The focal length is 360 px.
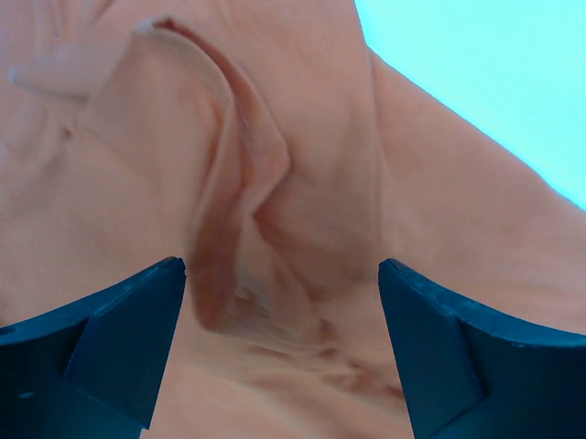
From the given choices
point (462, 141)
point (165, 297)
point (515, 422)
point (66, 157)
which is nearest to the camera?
point (515, 422)

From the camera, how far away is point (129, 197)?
17.4 centimetres

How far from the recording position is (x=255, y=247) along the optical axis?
16.3 centimetres

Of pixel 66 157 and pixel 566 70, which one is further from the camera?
pixel 66 157

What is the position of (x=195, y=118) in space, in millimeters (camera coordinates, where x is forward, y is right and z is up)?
(161, -45, 48)

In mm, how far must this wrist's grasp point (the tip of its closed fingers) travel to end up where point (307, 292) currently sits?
26

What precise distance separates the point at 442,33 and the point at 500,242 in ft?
0.310

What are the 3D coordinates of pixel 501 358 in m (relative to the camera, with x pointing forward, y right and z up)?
(0.061, 0.035, -0.023)

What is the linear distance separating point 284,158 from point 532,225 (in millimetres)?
106

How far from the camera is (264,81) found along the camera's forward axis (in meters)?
0.156

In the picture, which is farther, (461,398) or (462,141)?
(462,141)

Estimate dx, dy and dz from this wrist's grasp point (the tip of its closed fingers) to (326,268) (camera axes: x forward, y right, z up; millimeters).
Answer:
(15, 20, -4)

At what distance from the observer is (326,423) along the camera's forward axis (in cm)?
17.9

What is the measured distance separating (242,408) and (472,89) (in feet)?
0.620

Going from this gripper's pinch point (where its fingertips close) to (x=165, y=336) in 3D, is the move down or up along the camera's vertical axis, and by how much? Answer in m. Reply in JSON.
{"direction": "down", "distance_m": 0.024}

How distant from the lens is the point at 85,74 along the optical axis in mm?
171

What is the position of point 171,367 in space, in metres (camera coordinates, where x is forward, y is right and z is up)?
(0.175, -0.061, -0.070)

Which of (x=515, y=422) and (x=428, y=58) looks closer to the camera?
(x=515, y=422)

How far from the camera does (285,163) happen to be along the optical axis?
0.156 metres

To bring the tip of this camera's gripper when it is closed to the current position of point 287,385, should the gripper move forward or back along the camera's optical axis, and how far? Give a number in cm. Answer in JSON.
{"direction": "forward", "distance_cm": 2.9}

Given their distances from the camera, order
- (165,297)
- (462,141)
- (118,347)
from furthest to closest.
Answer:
(462,141) > (165,297) > (118,347)

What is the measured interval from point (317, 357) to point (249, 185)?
88 mm

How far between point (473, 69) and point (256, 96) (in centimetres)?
9.7

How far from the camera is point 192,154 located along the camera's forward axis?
0.161 meters

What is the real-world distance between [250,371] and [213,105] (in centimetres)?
12.9

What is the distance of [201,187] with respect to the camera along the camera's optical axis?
0.528 feet

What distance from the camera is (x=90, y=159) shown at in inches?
7.01
